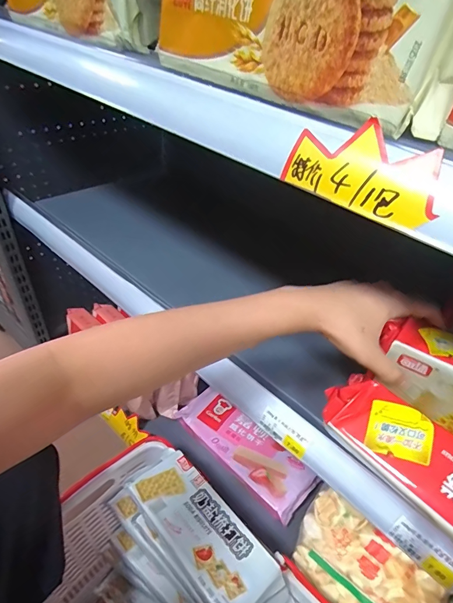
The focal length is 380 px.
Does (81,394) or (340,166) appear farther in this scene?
(81,394)

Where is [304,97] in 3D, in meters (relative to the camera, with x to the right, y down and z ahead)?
(0.054, -0.140, 0.265)

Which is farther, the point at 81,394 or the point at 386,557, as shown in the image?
the point at 386,557

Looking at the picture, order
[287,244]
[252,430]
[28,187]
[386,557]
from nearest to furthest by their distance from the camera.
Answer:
[386,557] → [252,430] → [28,187] → [287,244]

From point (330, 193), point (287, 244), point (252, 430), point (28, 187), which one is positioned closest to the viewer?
point (330, 193)

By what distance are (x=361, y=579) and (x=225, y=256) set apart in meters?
0.732

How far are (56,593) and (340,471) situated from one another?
0.620 m

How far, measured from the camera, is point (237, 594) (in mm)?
478

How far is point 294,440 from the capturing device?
1.329 ft

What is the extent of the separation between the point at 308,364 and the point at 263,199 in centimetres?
58.7

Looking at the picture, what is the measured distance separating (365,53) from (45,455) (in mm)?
531

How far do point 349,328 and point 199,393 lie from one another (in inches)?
21.85

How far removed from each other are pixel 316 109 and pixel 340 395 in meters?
0.211

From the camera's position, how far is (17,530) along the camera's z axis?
47.0 cm

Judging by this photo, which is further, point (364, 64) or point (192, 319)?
point (192, 319)

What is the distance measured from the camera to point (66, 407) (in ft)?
0.943

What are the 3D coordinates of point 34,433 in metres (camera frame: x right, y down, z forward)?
(-0.138, 0.095, 0.273)

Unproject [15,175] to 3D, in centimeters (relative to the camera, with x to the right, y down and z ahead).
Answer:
(-41.7, -24.9, 77.0)

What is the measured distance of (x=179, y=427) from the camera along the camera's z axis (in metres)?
0.778

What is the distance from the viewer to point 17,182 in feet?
2.572

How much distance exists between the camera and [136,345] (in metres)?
0.307

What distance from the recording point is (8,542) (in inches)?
18.28

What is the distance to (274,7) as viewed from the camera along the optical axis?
257 mm
